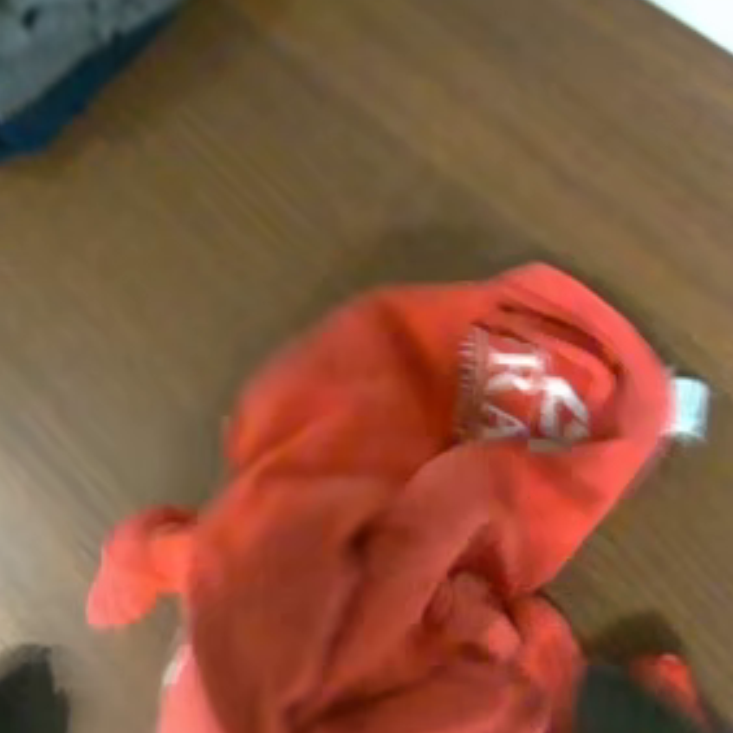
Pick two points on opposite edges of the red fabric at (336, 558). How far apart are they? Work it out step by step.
Physical size ≈ 20.7 cm
Edge pixels: (105, 558), (567, 558)
Size in the image = 567 − 105 = 462 px
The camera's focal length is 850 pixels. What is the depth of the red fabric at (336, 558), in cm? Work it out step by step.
Depth = focal length × physical size / size in the image = 850 × 20.7 / 462 = 38.1 cm
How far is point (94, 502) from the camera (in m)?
0.435
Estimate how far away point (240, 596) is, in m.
0.312
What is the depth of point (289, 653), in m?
0.303
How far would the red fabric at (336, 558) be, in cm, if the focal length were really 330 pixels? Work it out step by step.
Depth = focal length × physical size / size in the image = 330 × 20.7 / 462 = 14.8 cm
